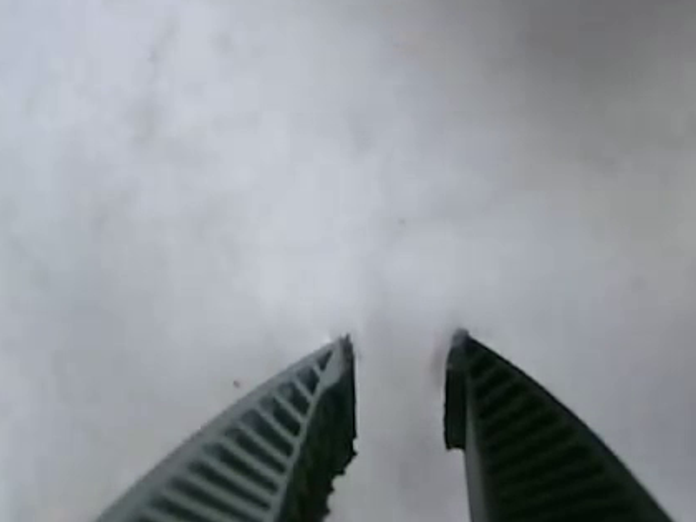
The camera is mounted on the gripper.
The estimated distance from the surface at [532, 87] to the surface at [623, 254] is 3.8 centimetres.
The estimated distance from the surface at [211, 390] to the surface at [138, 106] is 7.0 centimetres.
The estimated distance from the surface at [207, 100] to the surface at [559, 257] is 8.8 centimetres.
